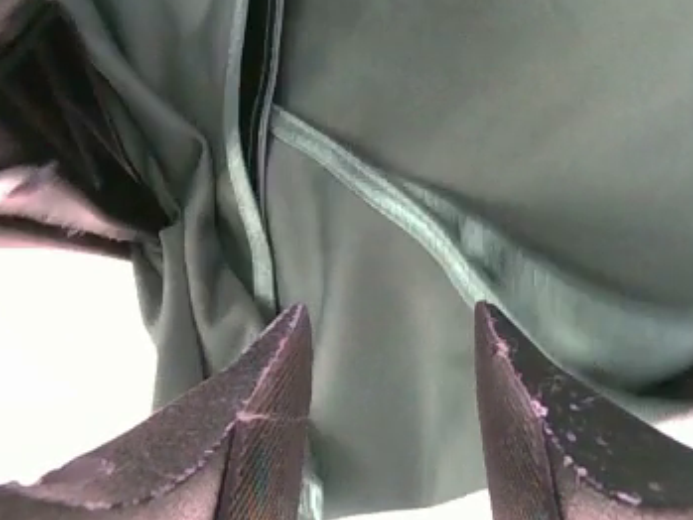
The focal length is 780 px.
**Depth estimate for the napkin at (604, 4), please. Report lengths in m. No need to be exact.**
about 0.16 m

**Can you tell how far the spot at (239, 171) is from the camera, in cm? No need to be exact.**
about 24 cm

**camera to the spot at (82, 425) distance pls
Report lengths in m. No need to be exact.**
about 0.34 m

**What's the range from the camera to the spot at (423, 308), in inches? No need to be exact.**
about 8 in

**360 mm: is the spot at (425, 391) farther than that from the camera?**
no

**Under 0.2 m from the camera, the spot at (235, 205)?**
no

